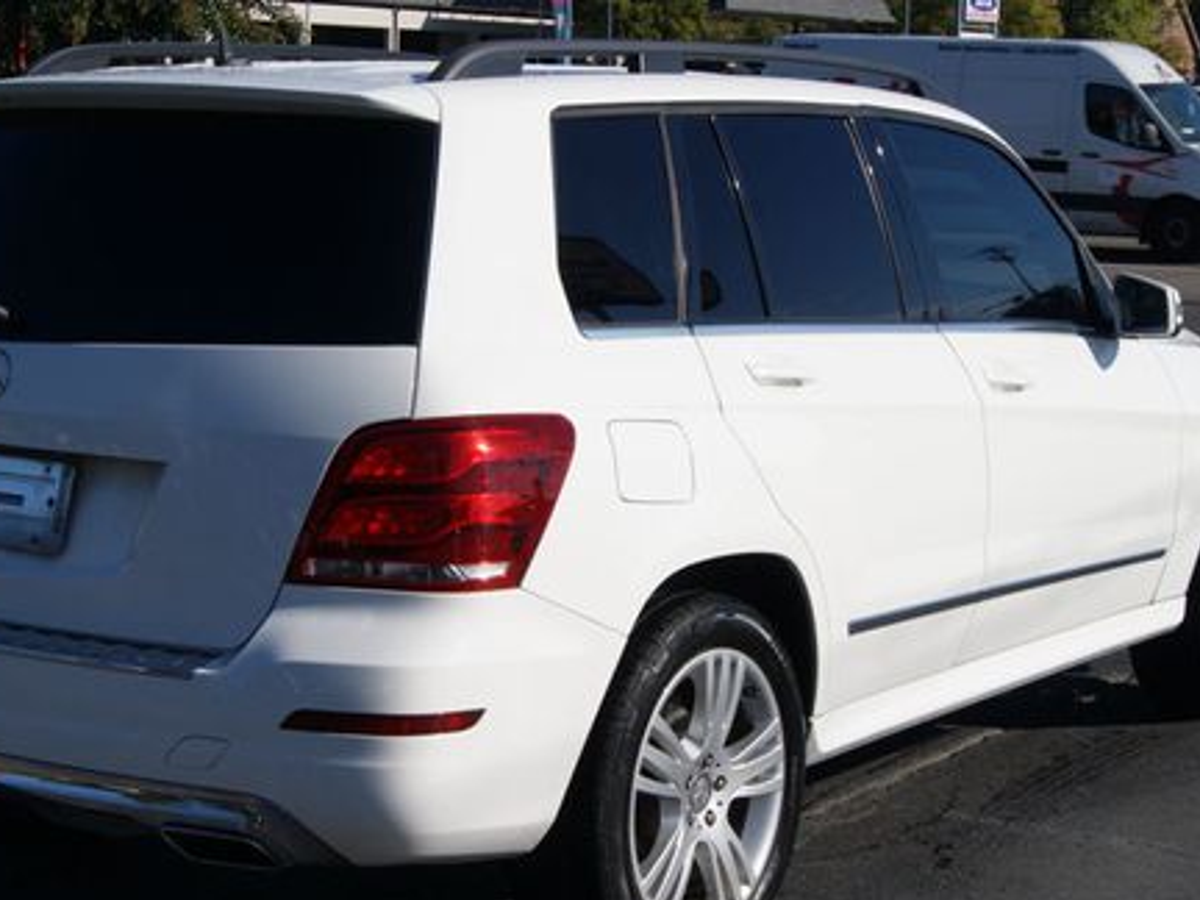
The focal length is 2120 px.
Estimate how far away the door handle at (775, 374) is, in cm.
381.5
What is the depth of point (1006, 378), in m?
4.29
